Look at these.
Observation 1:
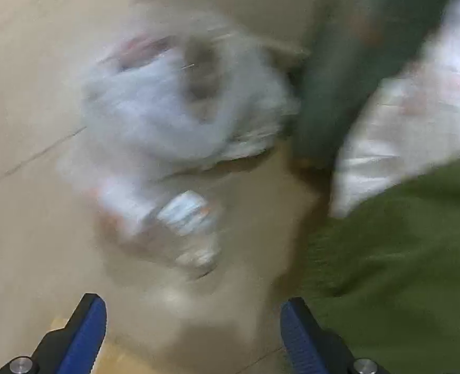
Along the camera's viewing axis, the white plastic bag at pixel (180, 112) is 50 centimeters out.
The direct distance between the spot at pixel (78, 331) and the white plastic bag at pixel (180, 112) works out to 44 centimeters.
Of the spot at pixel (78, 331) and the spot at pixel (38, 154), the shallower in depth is the spot at pixel (78, 331).
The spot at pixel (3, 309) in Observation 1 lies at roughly 48 centimeters from the camera.
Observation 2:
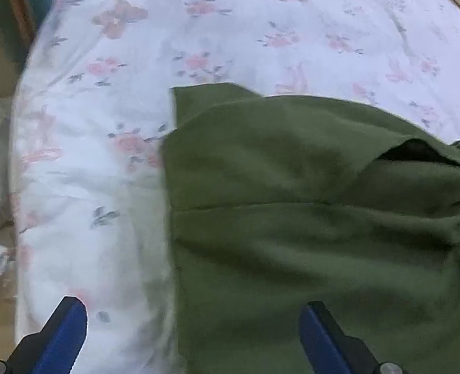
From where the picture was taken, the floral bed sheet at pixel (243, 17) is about 35 centimeters away.
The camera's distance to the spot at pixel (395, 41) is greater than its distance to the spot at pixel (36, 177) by 18 centimeters.
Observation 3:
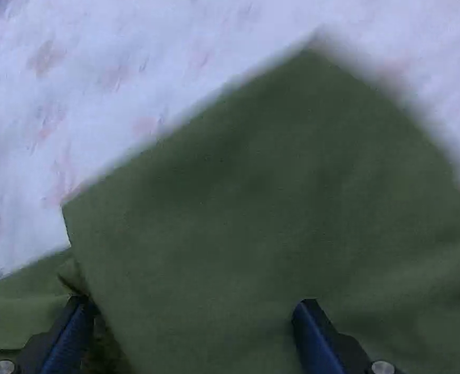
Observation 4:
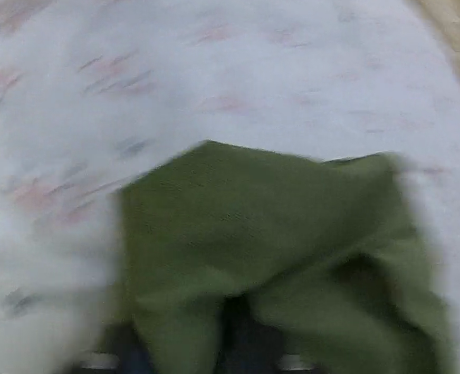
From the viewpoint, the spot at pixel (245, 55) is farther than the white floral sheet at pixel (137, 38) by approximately 5 centimeters.
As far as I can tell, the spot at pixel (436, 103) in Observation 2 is 36 centimeters from the camera.
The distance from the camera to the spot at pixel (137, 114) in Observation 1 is 49 centimeters.
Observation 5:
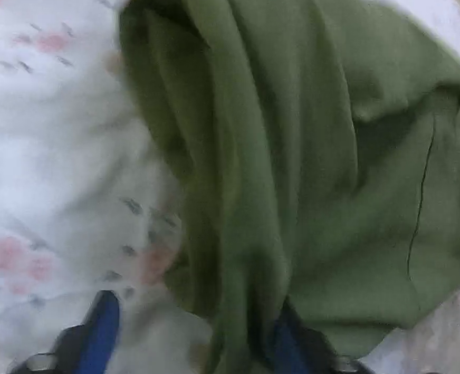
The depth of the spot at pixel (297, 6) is 11 centimeters.
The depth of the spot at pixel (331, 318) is 14 centimeters.
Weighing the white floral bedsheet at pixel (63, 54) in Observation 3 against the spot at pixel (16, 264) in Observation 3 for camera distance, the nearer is the spot at pixel (16, 264) in Observation 3.
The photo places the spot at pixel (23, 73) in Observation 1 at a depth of 69 centimeters.
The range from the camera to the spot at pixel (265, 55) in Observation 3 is 30 centimeters.
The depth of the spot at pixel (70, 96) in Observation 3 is 31 centimeters.
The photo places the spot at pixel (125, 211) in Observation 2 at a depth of 22 centimeters.
